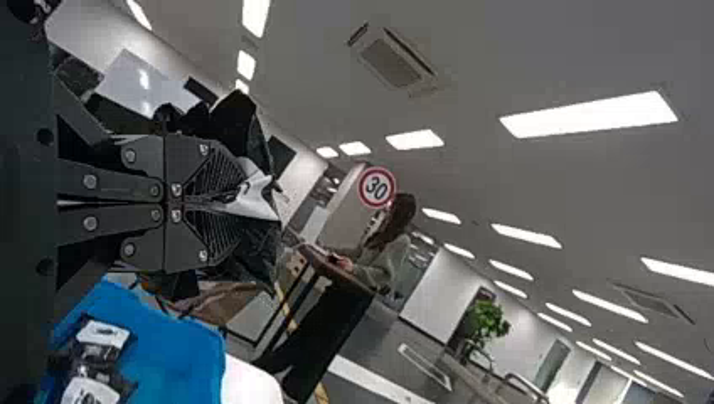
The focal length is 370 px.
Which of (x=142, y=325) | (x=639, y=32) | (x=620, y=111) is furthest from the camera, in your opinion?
(x=620, y=111)

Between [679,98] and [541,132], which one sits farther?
[541,132]

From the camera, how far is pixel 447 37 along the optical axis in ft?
8.68

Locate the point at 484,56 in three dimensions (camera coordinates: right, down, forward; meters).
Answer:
(0.872, -1.032, 2.597)

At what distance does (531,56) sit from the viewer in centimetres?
233.9

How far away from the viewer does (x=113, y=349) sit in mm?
506

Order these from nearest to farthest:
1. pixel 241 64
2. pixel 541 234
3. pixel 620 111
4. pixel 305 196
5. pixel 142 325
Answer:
1. pixel 142 325
2. pixel 620 111
3. pixel 541 234
4. pixel 241 64
5. pixel 305 196

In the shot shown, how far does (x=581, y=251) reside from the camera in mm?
4500

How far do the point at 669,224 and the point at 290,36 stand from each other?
4.03 m

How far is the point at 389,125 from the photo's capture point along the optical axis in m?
4.52

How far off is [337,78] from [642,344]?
6.52 metres

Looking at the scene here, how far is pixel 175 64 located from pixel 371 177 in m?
5.08

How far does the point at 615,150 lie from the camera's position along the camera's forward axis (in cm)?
267.2

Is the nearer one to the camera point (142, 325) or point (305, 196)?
point (142, 325)

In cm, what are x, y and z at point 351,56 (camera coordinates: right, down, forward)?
(-10.8, -144.2, 364.0)

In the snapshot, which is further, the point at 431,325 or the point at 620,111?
the point at 431,325

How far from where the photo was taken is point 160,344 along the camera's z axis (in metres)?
0.61

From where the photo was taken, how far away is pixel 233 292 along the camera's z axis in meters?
1.81

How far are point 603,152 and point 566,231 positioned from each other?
1760 mm

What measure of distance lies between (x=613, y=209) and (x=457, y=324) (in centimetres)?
534.9

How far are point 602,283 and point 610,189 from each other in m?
2.56

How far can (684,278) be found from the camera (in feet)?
11.99

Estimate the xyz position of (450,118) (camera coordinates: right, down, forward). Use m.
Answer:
(0.870, -0.808, 3.595)
